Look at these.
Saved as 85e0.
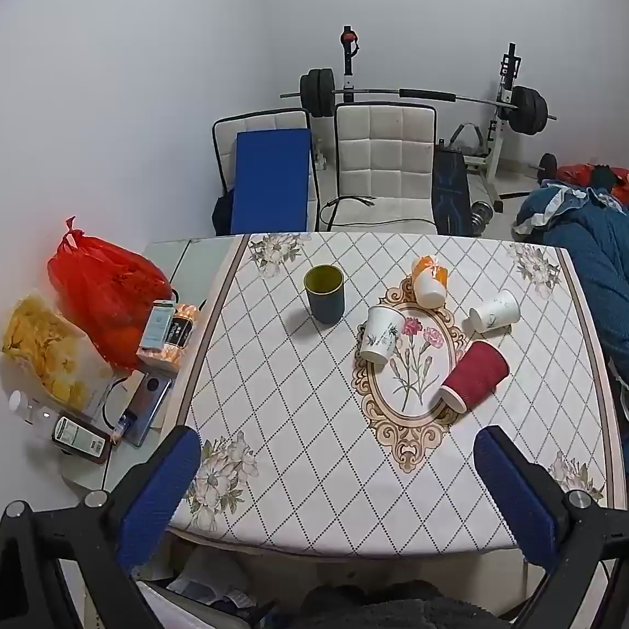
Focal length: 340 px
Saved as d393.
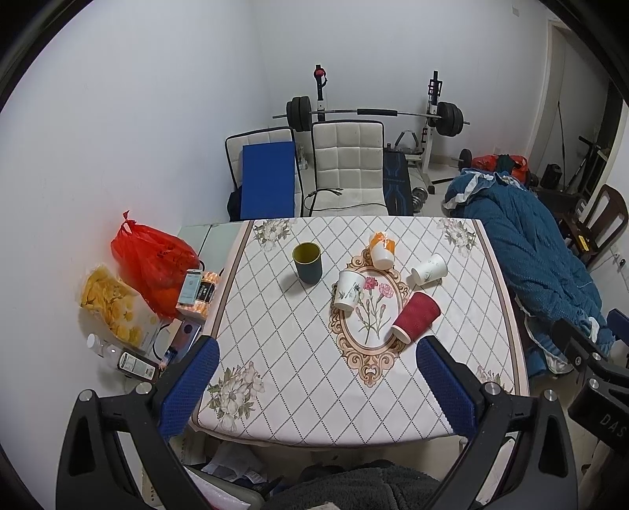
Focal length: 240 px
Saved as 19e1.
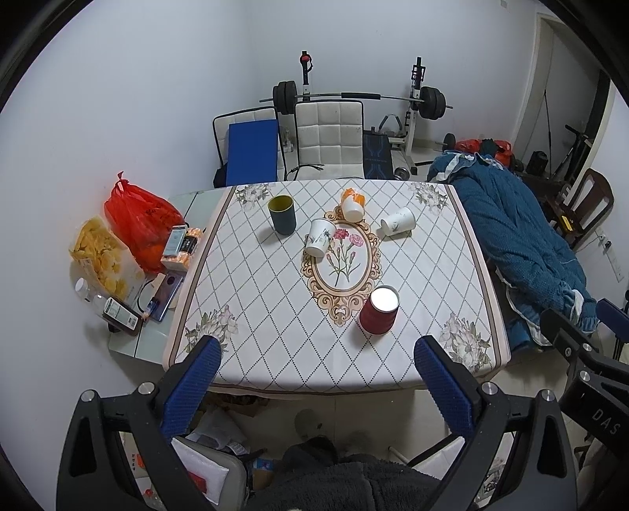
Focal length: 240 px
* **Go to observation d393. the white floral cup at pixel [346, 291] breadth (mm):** 59
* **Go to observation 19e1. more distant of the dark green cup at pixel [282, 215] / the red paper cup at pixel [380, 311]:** dark green cup
